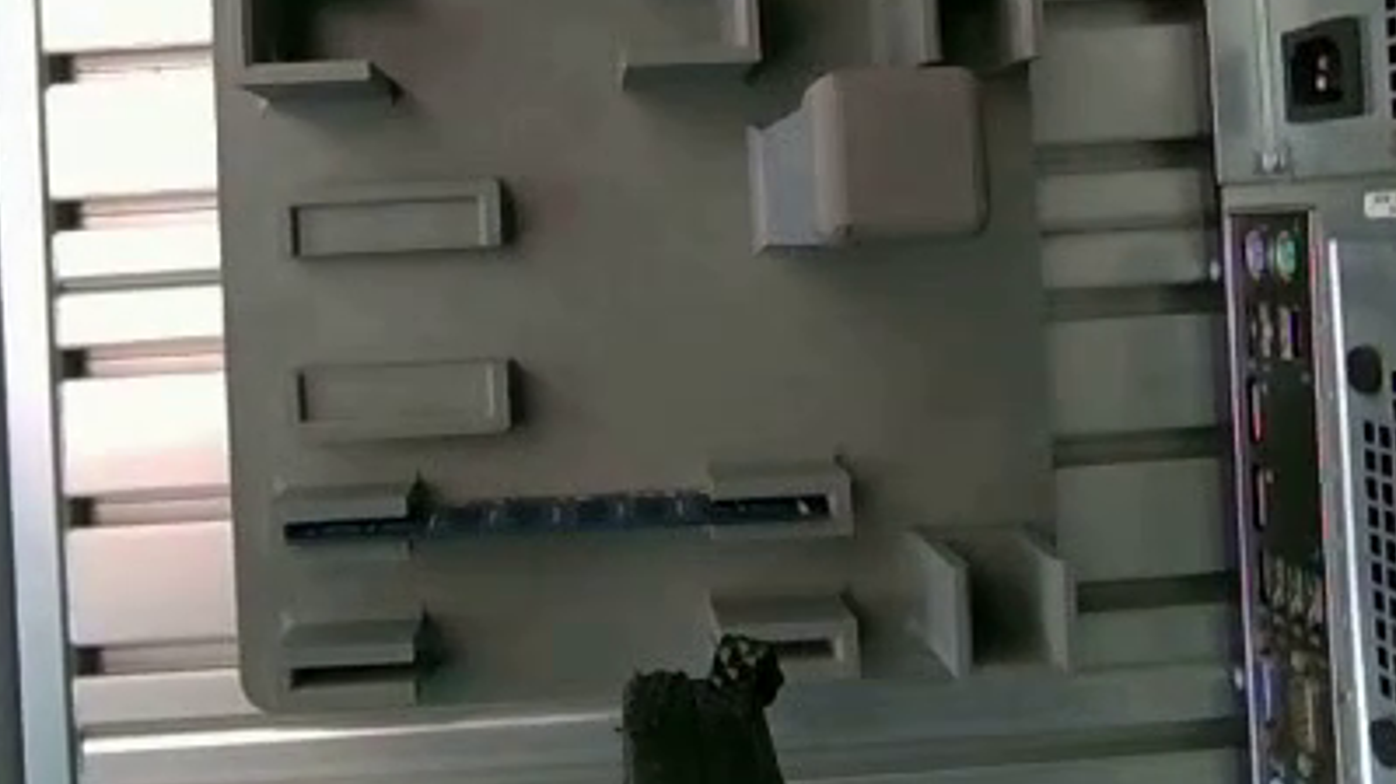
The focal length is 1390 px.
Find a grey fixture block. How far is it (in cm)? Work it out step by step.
Location: (876, 159)
Endpoints: (862, 72), (871, 239)
Size in pixels = sqrt((871 - 862)**2 + (239 - 72)**2) = 167 px
Real size ~ 2.8 cm
Distance from the camera = focal length * real size / size in pixels = 1390 * 2.8 / 167 = 23.3 cm
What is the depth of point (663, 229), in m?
0.369
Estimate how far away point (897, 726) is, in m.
0.371
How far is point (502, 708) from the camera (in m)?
0.369
